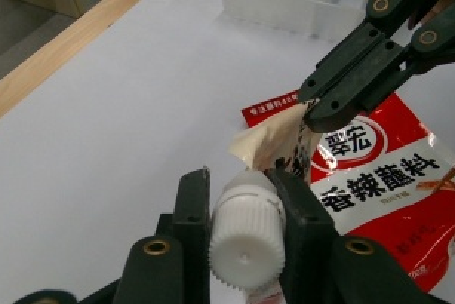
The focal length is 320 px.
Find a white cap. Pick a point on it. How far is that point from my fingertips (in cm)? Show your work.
Where the fingertips would meet: at (232, 199), depth ~ 11.4 cm
White cap: at (246, 255), depth ~ 8.1 cm
Forward = object depth - fingertip depth = 8.1 - 11.4 = -3.3 cm
Right of the fingertips ~ 0.1 cm
Down from the fingertips ~ 1.2 cm
Total distance = sqrt(forward**2 + right**2 + down**2) = sqrt((-3.3)**2 + 0.1**2 + 1.2**2) = 3.5 cm
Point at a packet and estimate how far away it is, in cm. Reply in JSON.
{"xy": [403, 196], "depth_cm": 27.0}
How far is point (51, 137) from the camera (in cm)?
35.3
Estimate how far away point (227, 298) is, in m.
0.248
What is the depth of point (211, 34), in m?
0.429
